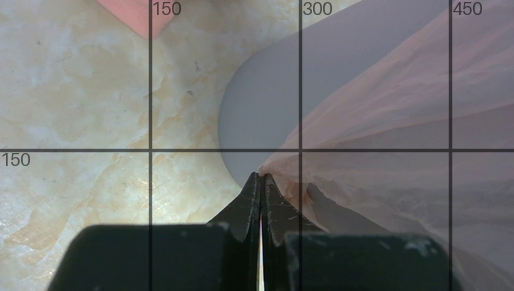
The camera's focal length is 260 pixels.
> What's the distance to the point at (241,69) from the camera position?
Approximately 26 cm.
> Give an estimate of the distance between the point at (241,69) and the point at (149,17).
Approximately 9 cm.
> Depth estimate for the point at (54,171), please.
Approximately 21 cm.
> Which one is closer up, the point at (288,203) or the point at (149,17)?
The point at (288,203).
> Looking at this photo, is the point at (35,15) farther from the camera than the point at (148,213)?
Nope.
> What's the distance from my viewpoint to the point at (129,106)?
Approximately 23 cm.
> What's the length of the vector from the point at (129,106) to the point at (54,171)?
Approximately 8 cm.
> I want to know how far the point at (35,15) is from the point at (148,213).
Approximately 18 cm.
